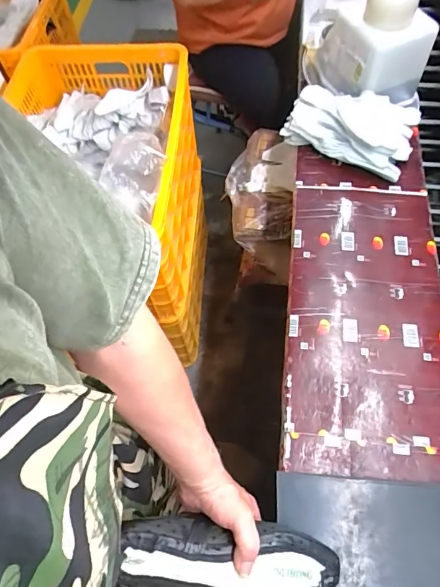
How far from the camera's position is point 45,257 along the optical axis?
249 mm

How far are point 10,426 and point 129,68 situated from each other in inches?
47.83

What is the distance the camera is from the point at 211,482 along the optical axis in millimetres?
490

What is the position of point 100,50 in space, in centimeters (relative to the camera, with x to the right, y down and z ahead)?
(-31.9, -64.6, 112.9)

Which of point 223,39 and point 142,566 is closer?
point 142,566

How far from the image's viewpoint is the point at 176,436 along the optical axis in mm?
457

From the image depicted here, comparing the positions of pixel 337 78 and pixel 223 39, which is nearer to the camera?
pixel 337 78

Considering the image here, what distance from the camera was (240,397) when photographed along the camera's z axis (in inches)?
54.57

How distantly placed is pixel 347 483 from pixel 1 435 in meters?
0.500

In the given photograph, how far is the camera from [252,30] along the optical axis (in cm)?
129.9

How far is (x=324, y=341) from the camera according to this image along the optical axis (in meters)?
0.679

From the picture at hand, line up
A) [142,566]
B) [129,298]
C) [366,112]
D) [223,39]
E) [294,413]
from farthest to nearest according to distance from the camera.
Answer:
[223,39]
[366,112]
[294,413]
[142,566]
[129,298]

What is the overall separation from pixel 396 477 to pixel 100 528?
45.7 cm

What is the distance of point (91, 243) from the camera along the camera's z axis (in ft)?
1.045

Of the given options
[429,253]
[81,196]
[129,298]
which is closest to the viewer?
[81,196]

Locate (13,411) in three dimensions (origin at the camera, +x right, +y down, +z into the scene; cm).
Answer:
(-8.8, 5.0, 18.1)

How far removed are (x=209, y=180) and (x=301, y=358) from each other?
126.7 centimetres

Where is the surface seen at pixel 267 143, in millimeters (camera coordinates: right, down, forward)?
(134, -424, 1196)

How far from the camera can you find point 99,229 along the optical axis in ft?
1.079

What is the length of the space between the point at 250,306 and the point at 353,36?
840 millimetres

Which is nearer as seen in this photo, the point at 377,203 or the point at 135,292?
the point at 135,292

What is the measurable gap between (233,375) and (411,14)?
1.051 meters

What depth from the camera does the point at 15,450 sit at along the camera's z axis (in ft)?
0.611
